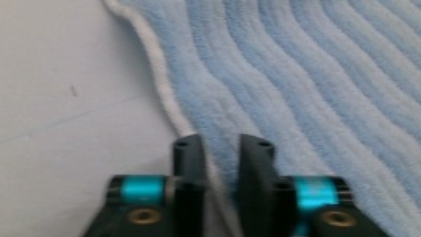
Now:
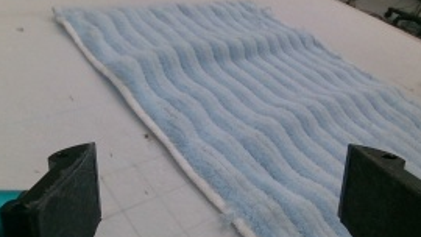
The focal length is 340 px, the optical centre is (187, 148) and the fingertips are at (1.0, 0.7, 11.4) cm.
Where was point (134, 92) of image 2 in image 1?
[172, 69]
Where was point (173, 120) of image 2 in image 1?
[231, 130]
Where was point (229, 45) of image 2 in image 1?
out of view
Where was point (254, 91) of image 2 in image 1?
[380, 61]
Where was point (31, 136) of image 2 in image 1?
out of view
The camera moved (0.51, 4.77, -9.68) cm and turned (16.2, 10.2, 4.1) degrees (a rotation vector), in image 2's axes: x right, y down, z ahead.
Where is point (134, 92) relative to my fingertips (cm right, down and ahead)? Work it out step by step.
Same point in image 1: (172, 69)
Lens distortion: small
Without the rotation = (172, 69) rotated by (-16.2, -10.2, -4.1) degrees = (109, 169)
Shift in y = 169 - 92 = 77 px
Pixels from centre = 169 - 148 = 21 px
Depth = (focal length * move down - pixels from centre * move ahead) / shift = (340 * 4.77 - 21 * (-9.68)) / 77 = (1621.8 - (-203.28)) / 77 = 1825.08 / 77 = 23.7 cm
Right of the camera = (x - centre x) * depth / focal length = (134 - 187) * 23.7 / 340 = -3.7 cm
Down from the camera = (y - centre y) * depth / focal length = (92 - 148) * 23.7 / 340 = -3.9 cm
Offset = (right, down, depth) - fingertips = (-3.7, -3.9, 23.7) - (1.0, 0.7, 11.4) = (-4.7, -4.6, 12.3) cm
Between the fingers? no
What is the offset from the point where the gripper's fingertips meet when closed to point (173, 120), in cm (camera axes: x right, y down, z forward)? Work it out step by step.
Same point in image 1: (231, 130)
Lens distortion: small
Without the rotation = (231, 130) rotated by (-16.2, -10.2, -4.1) degrees = (172, 227)
Shift in y = 227 - 120 = 107 px
Pixels from centre = 227 - 148 = 79 px
Depth = (focal length * move down - pixels from centre * move ahead) / shift = (340 * 4.77 - 79 * (-9.68)) / 107 = (1621.8 - (-764.72)) / 107 = 2386.52 / 107 = 22.3 cm
Right of the camera = (x - centre x) * depth / focal length = (173 - 187) * 22.3 / 340 = -0.9 cm
Down from the camera = (y - centre y) * depth / focal length = (120 - 148) * 22.3 / 340 = -1.8 cm
Offset = (right, down, depth) - fingertips = (-0.9, -1.8, 22.3) - (1.0, 0.7, 11.4) = (-1.9, -2.5, 10.9) cm
Between the fingers? no
